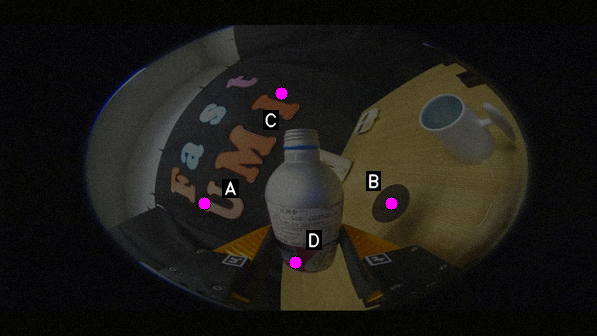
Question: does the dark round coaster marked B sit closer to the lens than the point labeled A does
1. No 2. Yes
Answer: 2. Yes

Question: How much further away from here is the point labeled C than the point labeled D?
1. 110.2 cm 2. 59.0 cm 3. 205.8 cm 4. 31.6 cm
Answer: 2. 59.0 cm

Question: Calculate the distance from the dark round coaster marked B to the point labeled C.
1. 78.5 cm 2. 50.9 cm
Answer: 1. 78.5 cm

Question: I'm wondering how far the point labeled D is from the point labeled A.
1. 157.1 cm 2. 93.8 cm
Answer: 2. 93.8 cm

